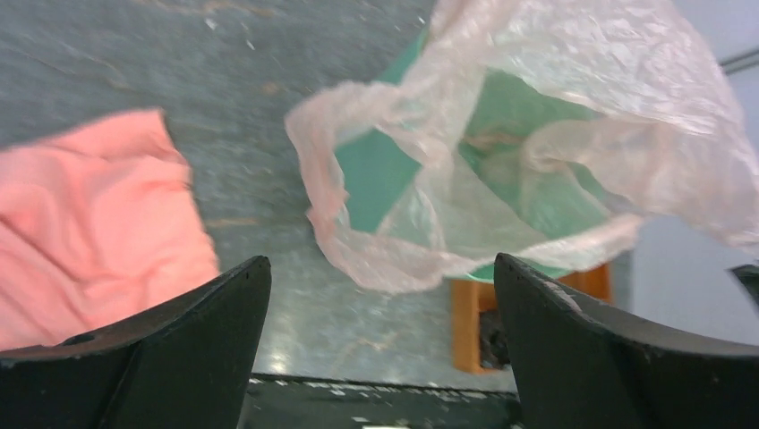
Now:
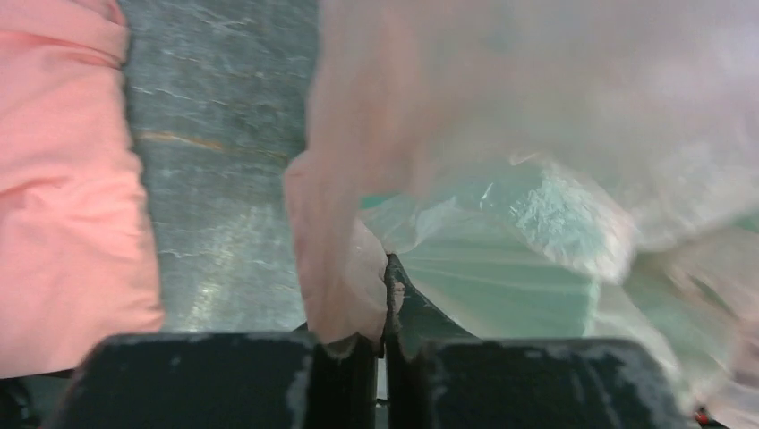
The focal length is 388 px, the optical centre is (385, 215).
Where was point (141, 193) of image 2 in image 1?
[216, 258]
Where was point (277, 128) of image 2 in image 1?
[287, 200]
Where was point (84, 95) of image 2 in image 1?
[177, 207]
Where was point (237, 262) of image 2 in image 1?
[283, 294]
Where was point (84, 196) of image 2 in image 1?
[186, 265]
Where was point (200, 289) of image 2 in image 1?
hidden
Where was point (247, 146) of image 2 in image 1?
[271, 216]
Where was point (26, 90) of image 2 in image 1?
[151, 213]
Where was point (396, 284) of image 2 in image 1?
on the gripper
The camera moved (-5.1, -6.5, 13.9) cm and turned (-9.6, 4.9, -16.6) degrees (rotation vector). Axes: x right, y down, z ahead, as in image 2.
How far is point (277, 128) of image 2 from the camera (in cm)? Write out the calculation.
Match in image 1: (287, 200)
Lens distortion: small
With the camera's turn undone = (287, 200) rotated by (9.6, -4.9, 16.6) degrees = (267, 99)
Parallax in y = 99 − 128 = -29 px
Pixels from centre = 99 − 215 = -116 px
Depth = (focal length × move down − pixels from centre × move ahead) / parallax = (388 × (-6.5) − (-116) × 13.9) / (-29) = (-2522 − (-1612.4)) / (-29) = -909.6 / (-29) = 31.4 cm
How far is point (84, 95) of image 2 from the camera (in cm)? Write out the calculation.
Match in image 1: (177, 207)
Lens distortion: small
With the camera's turn undone = (177, 207) rotated by (9.6, -4.9, 16.6) degrees = (147, 70)
Parallax in x = 147 − 84 = 63 px
Pixels from centre = 147 − 385 = -238 px
Depth = (focal length × move right − pixels from centre × move ahead) / parallax = (388 × (-5.1) − (-238) × 13.9) / 63 = (-1978.8 − (-3308.2)) / 63 = 1329.4 / 63 = 21.1 cm
